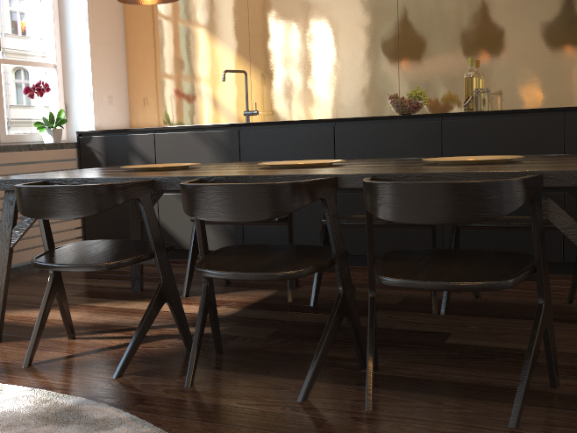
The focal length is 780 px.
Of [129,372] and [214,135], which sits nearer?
[129,372]

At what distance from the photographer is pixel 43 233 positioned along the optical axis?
2931 mm

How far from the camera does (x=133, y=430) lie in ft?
6.96

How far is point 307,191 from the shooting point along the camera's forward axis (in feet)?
7.71

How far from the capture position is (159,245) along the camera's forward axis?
9.11ft

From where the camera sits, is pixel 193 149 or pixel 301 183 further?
pixel 193 149

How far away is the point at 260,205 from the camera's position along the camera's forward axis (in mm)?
2303

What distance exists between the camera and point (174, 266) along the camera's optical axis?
4881 mm

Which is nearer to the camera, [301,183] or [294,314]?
[301,183]

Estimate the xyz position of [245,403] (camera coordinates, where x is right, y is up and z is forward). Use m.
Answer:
(-0.13, -0.57, 2.35)

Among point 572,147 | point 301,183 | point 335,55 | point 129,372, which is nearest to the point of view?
point 301,183

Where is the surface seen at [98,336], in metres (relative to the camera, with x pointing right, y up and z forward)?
(-0.80, -0.50, 3.20)

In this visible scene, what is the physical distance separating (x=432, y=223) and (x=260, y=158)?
2.82m

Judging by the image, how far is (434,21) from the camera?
16.5 ft

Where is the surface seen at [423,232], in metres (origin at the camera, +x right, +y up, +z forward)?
(0.77, -0.09, 4.50)

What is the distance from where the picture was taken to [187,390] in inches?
97.7

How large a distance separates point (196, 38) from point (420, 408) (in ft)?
13.2

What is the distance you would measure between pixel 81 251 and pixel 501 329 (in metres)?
1.69

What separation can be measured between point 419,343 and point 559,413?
2.62 feet

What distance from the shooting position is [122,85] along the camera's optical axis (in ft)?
19.4

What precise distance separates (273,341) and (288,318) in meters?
0.38

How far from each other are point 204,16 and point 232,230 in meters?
1.72

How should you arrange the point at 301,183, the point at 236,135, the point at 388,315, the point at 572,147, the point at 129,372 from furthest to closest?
1. the point at 236,135
2. the point at 572,147
3. the point at 388,315
4. the point at 129,372
5. the point at 301,183
